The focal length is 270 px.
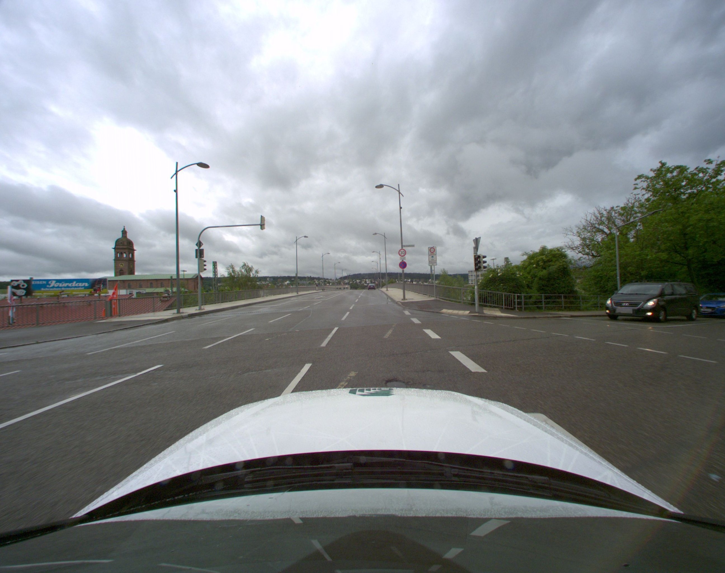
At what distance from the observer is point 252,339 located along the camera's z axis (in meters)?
7.97

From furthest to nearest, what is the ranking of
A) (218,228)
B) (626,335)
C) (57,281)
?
(57,281)
(218,228)
(626,335)

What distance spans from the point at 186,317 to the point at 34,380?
430 inches

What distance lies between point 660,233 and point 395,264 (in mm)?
17710

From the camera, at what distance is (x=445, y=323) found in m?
10.6

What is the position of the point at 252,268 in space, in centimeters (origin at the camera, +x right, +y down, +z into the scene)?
(-1929, -278, 4547)

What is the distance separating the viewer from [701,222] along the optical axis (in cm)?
1846

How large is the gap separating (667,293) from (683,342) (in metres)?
7.31

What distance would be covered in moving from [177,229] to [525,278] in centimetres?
2303

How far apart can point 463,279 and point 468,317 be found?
90.9ft

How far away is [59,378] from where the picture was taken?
497 cm

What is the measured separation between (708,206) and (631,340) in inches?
841

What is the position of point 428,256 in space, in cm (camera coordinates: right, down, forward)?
(457, -205, 2026)

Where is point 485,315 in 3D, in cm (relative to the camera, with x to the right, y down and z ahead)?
(593, 150, 1361)

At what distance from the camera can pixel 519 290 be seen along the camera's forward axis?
1750 cm

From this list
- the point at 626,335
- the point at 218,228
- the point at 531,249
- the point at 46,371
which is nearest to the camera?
the point at 46,371

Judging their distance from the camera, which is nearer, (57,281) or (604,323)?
(604,323)

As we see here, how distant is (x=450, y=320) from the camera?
1151 cm

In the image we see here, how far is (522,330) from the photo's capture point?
9.21m

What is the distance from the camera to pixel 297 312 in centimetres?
1534

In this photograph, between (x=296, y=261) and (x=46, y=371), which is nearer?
(x=46, y=371)

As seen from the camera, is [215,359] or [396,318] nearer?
[215,359]

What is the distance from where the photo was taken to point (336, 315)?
1374cm
